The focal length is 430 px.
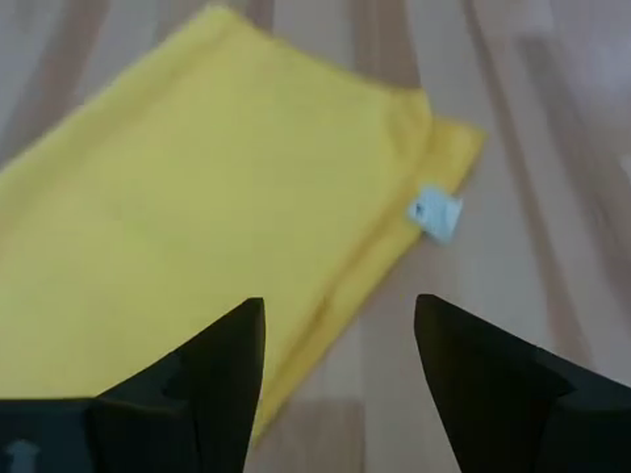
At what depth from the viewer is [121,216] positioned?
0.716 feet

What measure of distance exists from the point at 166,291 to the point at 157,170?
76 mm

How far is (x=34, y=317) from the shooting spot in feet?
0.629

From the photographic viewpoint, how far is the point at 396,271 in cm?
19.0

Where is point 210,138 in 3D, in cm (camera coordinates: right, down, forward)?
(-6.0, -5.6, 24.1)

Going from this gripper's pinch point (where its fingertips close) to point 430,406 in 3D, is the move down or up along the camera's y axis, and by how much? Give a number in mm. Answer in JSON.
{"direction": "down", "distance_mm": 44}

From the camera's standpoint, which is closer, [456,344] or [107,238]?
[456,344]

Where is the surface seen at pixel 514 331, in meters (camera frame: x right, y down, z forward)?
(0.079, 0.038, 0.172)

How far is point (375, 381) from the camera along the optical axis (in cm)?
16.6

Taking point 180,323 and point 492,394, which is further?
point 180,323

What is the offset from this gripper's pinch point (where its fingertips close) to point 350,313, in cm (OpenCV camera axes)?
(0.9, 1.2, 7.2)

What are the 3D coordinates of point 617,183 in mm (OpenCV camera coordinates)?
(142, -25, 205)

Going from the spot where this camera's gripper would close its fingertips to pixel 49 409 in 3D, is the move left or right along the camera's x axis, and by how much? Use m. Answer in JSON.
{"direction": "left", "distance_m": 0.028}

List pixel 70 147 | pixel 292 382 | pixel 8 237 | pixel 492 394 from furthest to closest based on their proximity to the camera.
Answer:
pixel 70 147 > pixel 8 237 > pixel 292 382 > pixel 492 394

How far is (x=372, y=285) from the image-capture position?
0.614ft

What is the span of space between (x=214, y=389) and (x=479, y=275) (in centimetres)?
14.9

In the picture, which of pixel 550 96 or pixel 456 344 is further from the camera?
pixel 550 96

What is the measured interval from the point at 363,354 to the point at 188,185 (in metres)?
0.126

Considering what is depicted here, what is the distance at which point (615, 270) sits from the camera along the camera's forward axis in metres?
0.182

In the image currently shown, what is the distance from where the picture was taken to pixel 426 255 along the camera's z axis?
7.59 inches

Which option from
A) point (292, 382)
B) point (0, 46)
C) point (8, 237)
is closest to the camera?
point (292, 382)

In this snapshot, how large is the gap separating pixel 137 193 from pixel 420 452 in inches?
7.16

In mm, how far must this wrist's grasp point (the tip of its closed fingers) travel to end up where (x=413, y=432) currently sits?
75

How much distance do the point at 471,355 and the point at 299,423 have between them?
10.2 centimetres

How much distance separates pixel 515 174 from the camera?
0.212 m

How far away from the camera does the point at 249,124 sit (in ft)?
0.803

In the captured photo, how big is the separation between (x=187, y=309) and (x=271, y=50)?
18.1cm
